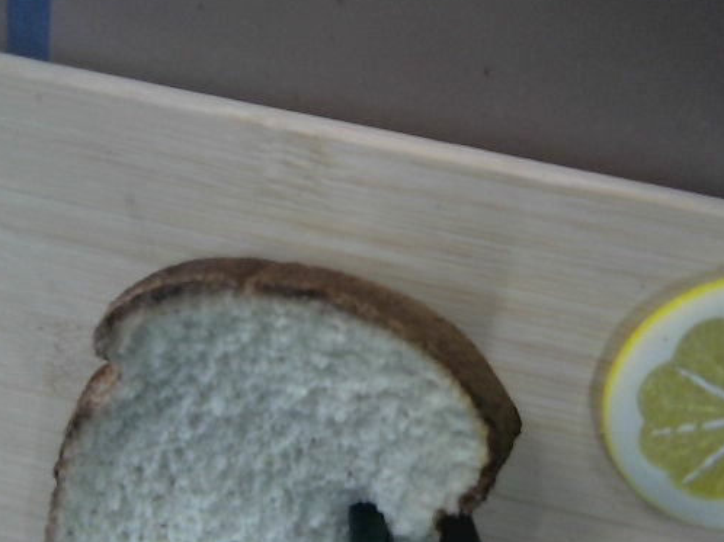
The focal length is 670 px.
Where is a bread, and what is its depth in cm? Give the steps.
Location: (240, 435)
Endpoints: (65, 440), (474, 510)
Apparent size = sqrt((474 - 65)^2 + (510 - 440)^2) = 415 px
True size: about 9.0 cm
Depth = focal length * true size / apparent size = 670 * 9.0 / 415 = 14.5 cm
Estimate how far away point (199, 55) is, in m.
0.143
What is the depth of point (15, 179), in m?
0.143
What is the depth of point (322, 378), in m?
0.130
